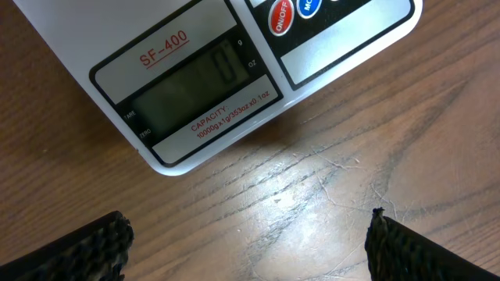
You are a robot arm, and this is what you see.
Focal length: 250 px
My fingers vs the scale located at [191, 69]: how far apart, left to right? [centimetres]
Just about 2.6 centimetres left.

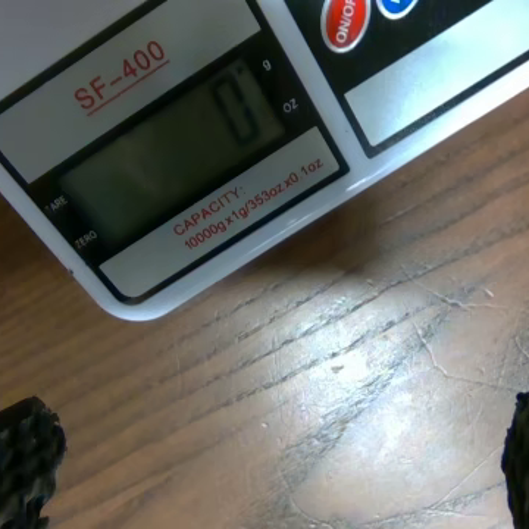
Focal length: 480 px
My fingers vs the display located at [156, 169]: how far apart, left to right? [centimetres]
Just about 3.1 centimetres left.

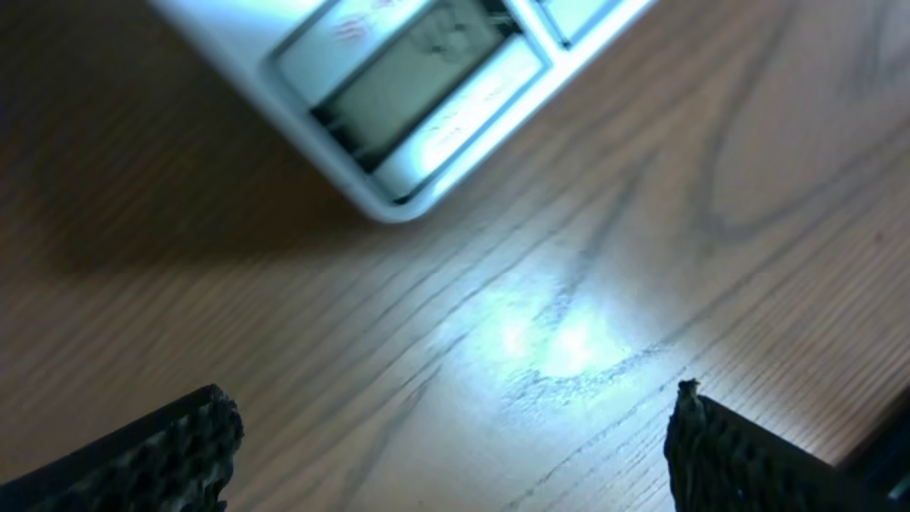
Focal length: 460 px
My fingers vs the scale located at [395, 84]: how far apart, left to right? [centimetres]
Just about 1.8 centimetres left.

